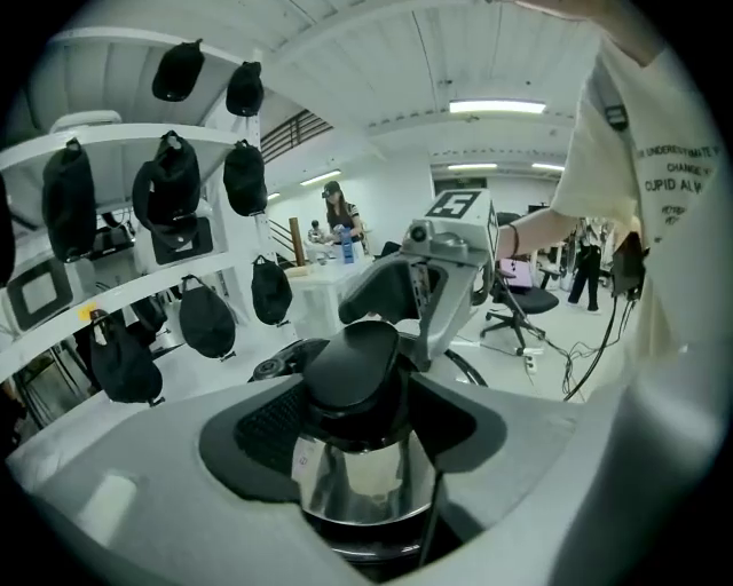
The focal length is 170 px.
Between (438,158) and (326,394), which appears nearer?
(326,394)

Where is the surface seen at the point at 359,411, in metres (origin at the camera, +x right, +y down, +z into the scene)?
(-0.001, 0.063, 0.080)

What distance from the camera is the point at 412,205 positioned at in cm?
355.4

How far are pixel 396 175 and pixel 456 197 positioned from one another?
4220mm

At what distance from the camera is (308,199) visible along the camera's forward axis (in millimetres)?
4302

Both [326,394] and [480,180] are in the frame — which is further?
[480,180]

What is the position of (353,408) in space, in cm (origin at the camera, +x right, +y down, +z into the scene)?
(-0.4, 6.0, 7.9)

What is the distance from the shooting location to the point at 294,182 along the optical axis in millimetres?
4229

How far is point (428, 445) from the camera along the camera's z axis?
0.084 meters

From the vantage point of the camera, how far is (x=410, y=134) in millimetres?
2589

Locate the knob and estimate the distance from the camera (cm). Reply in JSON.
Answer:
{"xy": [355, 366], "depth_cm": 10.2}

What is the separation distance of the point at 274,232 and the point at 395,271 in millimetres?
4692

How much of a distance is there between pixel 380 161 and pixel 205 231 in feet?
13.807

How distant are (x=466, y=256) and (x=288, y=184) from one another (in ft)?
18.340

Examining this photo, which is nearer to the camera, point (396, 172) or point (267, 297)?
point (267, 297)

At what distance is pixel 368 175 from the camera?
12.022 ft

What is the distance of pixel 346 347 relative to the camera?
0.396 feet

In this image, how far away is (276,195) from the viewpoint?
14.897 ft
